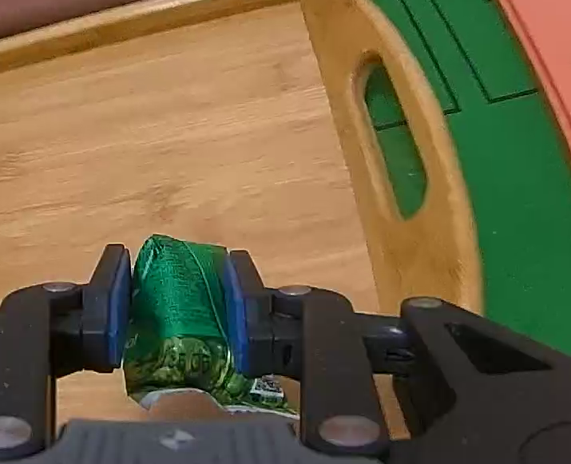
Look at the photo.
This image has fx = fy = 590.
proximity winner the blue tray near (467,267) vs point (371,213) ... Blue tray not found.
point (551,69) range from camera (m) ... 0.268
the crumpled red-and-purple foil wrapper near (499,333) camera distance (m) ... Not in view.
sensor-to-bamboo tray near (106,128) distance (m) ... 0.281
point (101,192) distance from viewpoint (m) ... 0.260
